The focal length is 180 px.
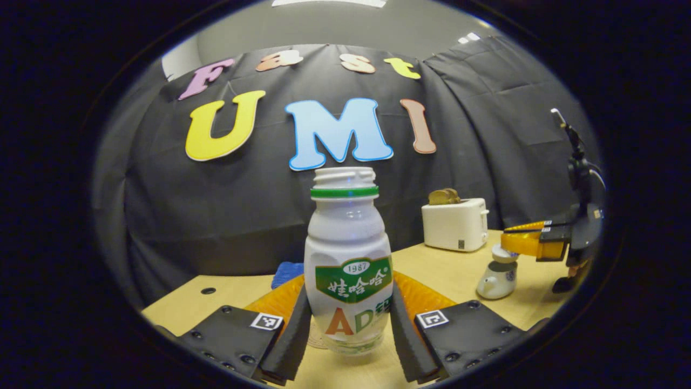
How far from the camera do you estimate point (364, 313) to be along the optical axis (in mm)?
83

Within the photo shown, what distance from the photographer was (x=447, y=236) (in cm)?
40.3

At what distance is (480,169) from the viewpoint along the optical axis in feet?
1.915

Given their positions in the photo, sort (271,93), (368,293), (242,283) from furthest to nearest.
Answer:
(271,93) → (242,283) → (368,293)

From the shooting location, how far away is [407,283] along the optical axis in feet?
0.348

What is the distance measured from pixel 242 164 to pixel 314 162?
0.229 m

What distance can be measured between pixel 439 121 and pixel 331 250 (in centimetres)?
80.6

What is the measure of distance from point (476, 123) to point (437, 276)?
0.724 meters

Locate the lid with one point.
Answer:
(504,254)

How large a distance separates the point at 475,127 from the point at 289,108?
0.772 metres

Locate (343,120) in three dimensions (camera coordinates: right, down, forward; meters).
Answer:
(-0.010, -0.295, 0.532)

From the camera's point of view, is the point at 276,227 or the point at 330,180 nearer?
the point at 330,180

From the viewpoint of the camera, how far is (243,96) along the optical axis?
46.0 centimetres

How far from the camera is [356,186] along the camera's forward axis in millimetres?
88

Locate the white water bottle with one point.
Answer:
(349, 232)

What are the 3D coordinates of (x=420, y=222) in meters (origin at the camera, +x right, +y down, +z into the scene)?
(0.265, 0.100, 0.571)

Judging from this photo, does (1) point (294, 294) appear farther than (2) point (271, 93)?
No

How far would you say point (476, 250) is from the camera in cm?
32.9

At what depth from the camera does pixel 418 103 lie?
0.600 metres
